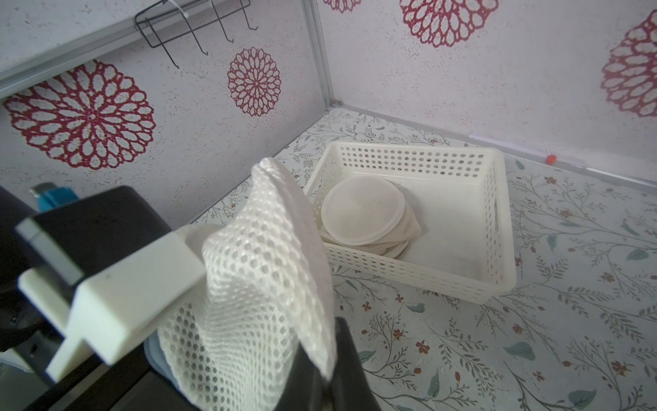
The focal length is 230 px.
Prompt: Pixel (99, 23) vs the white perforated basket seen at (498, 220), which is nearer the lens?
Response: Of the white perforated basket seen at (498, 220) and pixel (99, 23), the one nearer the lens is the white perforated basket seen at (498, 220).

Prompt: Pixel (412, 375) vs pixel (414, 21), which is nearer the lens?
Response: Of pixel (414, 21) and pixel (412, 375), the one nearer the lens is pixel (412, 375).

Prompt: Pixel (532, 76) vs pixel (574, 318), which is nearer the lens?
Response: Of pixel (574, 318) and pixel (532, 76), the one nearer the lens is pixel (574, 318).

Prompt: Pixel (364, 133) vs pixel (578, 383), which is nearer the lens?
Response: Of pixel (578, 383) and pixel (364, 133), the one nearer the lens is pixel (578, 383).

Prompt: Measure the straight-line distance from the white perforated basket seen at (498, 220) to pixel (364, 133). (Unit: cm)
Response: The real-world distance between the white perforated basket seen at (498, 220) and pixel (364, 133) is approximately 42.4 centimeters.

